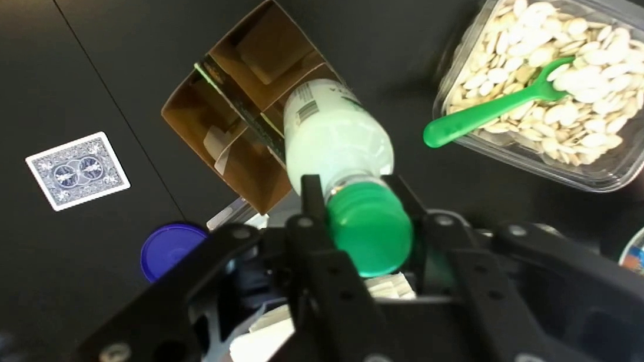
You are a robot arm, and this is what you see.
[request] To shift a digital zoom from framing the playing card at x=77, y=170 to framing the held bottle at x=338, y=132, which horizontal direction must the view pan in the image, left or right?
[reply] right
[request] Wiping the photo from its right edge toward its left edge, which gets reached sooner, the green spoon at x=491, y=112 or the playing card at x=77, y=170?
[reply] the green spoon
[request] After the wrist spins the camera 180 degrees about its viewing axis, where does the green spoon at x=491, y=112 appear, right or left?
[reply] left
[request] Cropping away the lower part of the picture bit by bit, which of the package at x=273, y=45 or the playing card at x=77, y=170 is the last to remain?
[reply] the package
[request] Suppose the package at x=273, y=45 and the held bottle at x=338, y=132 traded spots. Would the package at x=273, y=45 then be farther from the camera than the held bottle at x=338, y=132?
[reply] no
